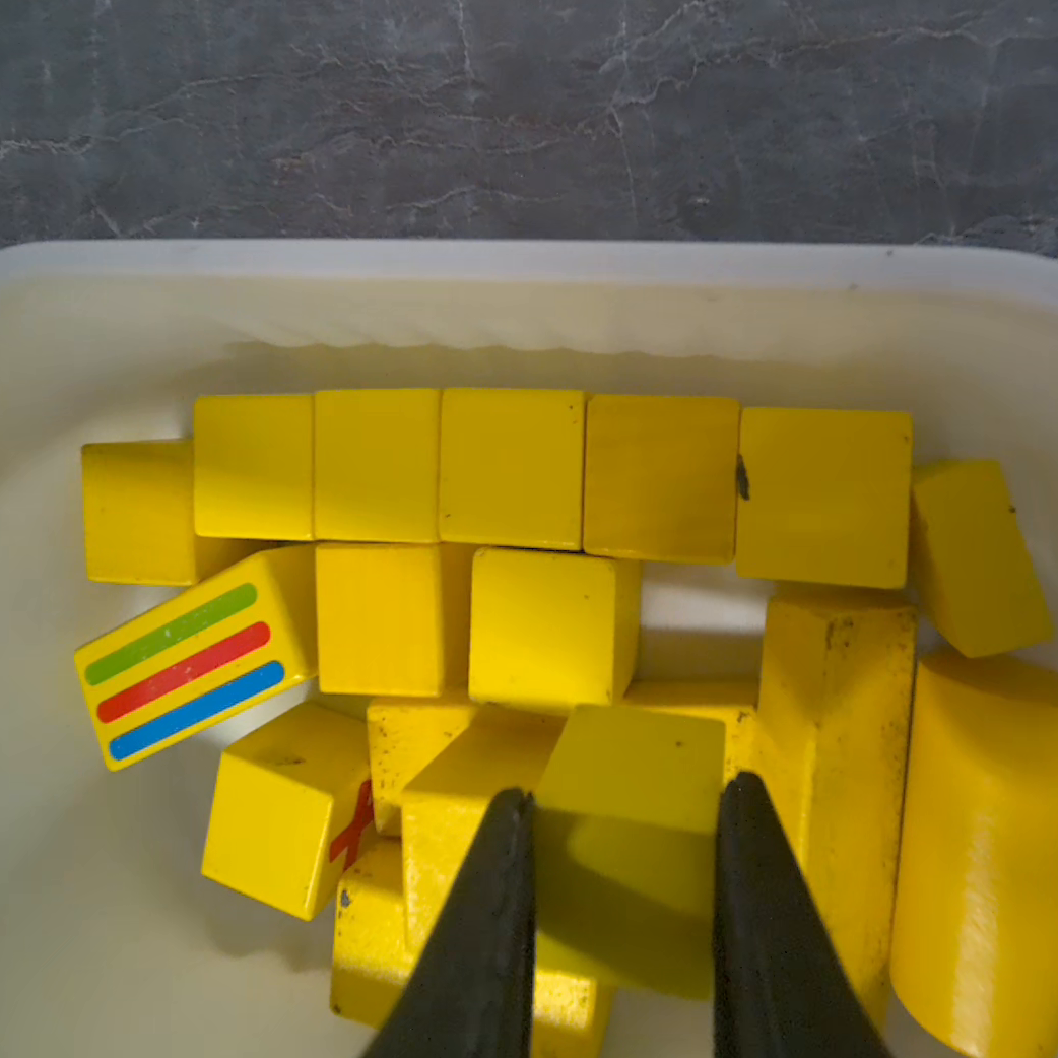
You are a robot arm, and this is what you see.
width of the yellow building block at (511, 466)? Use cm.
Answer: 3.0 cm.
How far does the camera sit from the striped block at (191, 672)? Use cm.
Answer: 15.5 cm.
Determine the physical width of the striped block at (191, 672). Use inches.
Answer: 1.1 in.
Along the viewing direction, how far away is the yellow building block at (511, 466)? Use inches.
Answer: 5.5 in.
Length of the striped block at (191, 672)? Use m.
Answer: 0.059 m.
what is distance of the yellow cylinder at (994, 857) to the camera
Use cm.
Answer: 11.9 cm.
